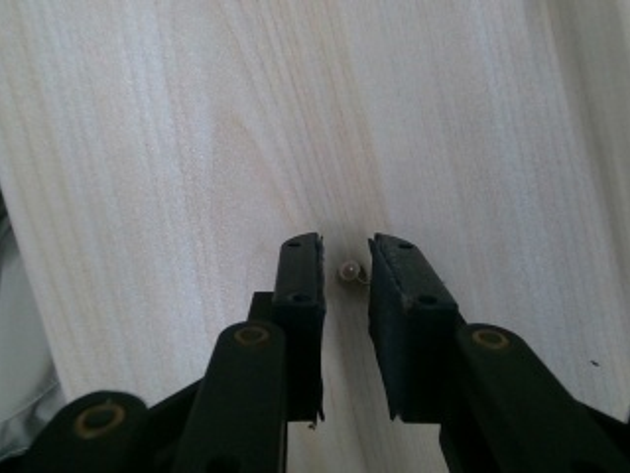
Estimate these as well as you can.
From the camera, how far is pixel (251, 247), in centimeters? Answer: About 11.9 centimeters
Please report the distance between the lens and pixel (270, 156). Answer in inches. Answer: About 4.6 inches
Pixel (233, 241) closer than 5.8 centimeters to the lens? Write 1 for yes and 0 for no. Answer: 0
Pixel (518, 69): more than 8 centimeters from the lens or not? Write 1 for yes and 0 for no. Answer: 1
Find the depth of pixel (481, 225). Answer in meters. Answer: About 0.116 meters
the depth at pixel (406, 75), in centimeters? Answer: About 11.4 centimeters
